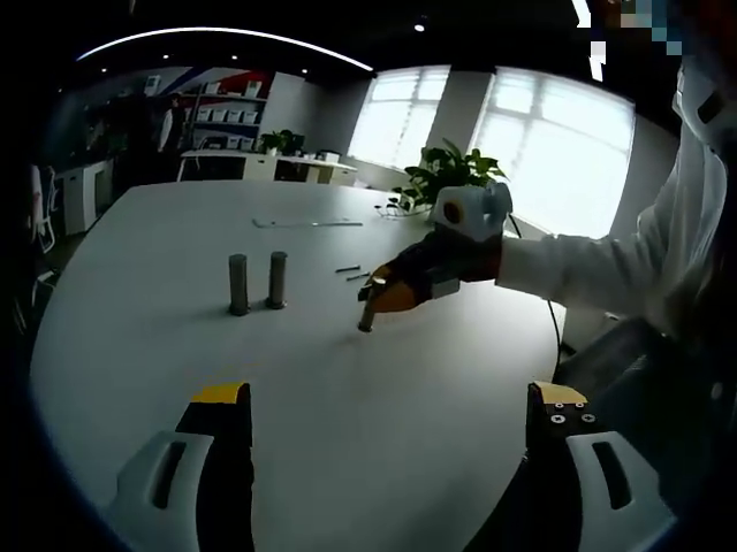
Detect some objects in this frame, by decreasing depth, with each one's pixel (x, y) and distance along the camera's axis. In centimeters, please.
- white storage bin: [233, 116]; 326.7 cm
- green potted plant: [273, 143]; 262.3 cm
- white desk: [256, 167]; 229.9 cm
- green potted plant: [440, 168]; 87.2 cm
- metal bolt: [377, 284]; 25.0 cm

